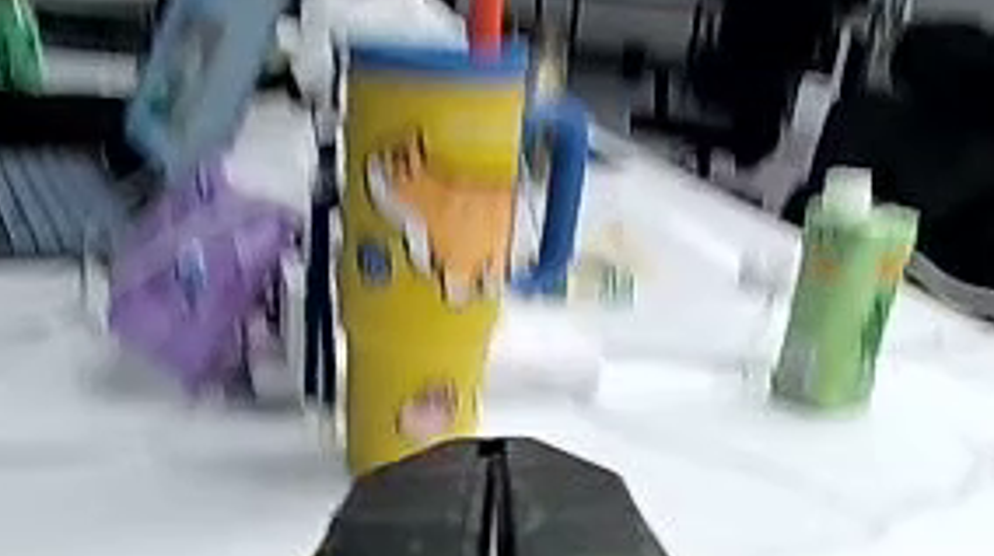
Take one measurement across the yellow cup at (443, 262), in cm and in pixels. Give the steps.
Real span: about 7.9 cm
Edge pixels: (341, 258), (509, 265)
Apparent span = sqrt((509 - 341)^2 + (265 - 258)^2) = 168 px
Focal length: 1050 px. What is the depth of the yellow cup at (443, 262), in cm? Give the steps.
Depth = focal length * real span / apparent span = 1050 * 7.9 / 168 = 49.4 cm
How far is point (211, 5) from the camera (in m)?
0.945
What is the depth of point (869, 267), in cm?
63.9
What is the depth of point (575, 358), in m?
0.670
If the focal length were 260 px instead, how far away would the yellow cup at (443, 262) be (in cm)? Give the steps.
Depth = focal length * real span / apparent span = 260 * 7.9 / 168 = 12.2 cm
